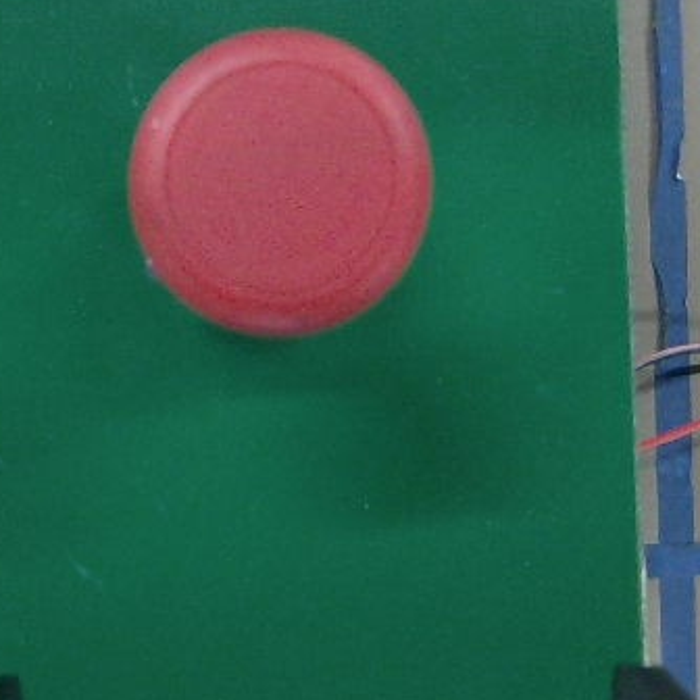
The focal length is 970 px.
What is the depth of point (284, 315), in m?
0.166
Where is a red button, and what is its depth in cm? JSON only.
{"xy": [280, 167], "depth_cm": 16.4}
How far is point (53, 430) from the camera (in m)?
0.194
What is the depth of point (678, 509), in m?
0.268
